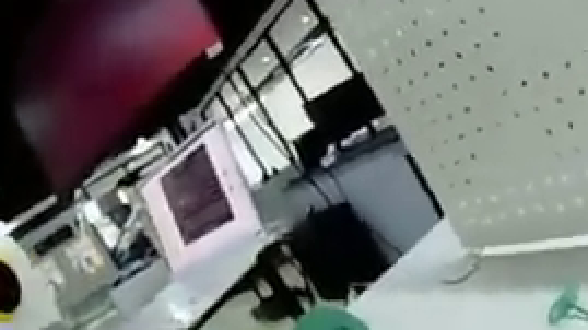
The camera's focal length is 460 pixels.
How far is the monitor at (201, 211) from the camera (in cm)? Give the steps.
True span ~ 21.8 cm
Opposite edges: (175, 151), (218, 249)
Span in the image = sqrt((218 - 175)**2 + (249 - 151)**2) = 107 px
Distance = focal length * true span / span in the image = 460 * 21.8 / 107 = 93.7 cm
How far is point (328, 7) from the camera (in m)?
0.529
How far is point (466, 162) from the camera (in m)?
0.490
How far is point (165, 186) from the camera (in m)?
0.972
